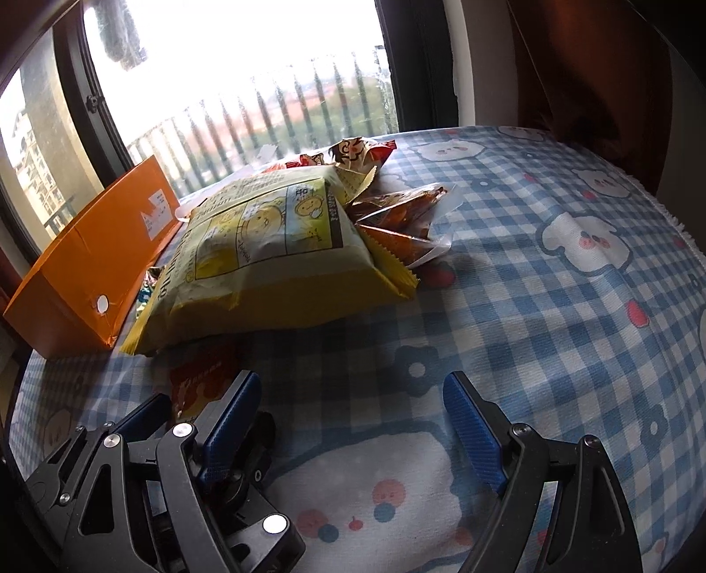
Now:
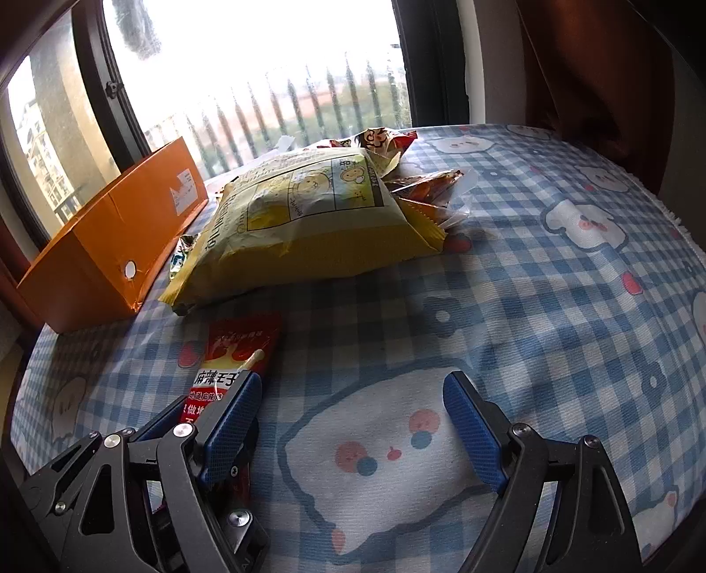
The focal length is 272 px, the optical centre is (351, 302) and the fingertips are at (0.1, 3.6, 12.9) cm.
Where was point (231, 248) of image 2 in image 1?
[180, 300]
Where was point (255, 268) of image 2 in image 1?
[206, 320]
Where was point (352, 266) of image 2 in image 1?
[311, 317]
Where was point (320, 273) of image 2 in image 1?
[276, 325]
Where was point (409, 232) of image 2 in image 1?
[373, 278]
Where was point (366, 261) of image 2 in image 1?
[325, 312]
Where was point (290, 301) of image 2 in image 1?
[252, 348]
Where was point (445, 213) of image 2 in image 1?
[422, 246]
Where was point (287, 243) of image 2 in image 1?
[236, 294]
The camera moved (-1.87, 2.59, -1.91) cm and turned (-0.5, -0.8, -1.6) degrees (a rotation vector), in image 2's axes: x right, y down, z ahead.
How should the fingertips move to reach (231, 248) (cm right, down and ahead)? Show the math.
Match in image 1: (180, 300)
Lens distortion: too large to triangulate
Estimated depth ≈ 14.1 cm
Right of the camera ≈ -6.8 cm
Down from the camera ≈ -3.0 cm
From the fingertips = (right, down, depth) − fingertips = (-6.8, -3.0, 14.1) − (0.1, 3.6, 12.9) = (-6.9, -6.6, 1.2) cm
Between the fingers? no
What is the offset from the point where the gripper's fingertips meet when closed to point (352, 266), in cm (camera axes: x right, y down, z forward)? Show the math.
Match in image 1: (311, 317)
Lens distortion: small
Corrected for the turn = (311, 317) rotated by (0.5, 0.8, 1.6) degrees = (315, 314)
Parallax in y = 314 − 266 = 48 px
Pixels from centre = 314 − 302 = 12 px
Depth = (focal length × move down − pixels from centre × move ahead) ÷ parallax = (272 × 2.59 − 12 × (-1.91)) ÷ 48 = (704.48 − (-22.92)) ÷ 48 = 727.4 ÷ 48 = 15.2 cm
Right of the camera = (x − centre x) × depth ÷ focal length = (352 − 351) × 15.2 ÷ 272 = 0.1 cm
Down from the camera = (y − centre y) × depth ÷ focal length = (266 − 302) × 15.2 ÷ 272 = -2.0 cm
From the fingertips = (right, down, depth) − fingertips = (0.1, -2.0, 15.2) − (0.1, 3.6, 12.9) = (0.0, -5.6, 2.3) cm
Between the fingers? no
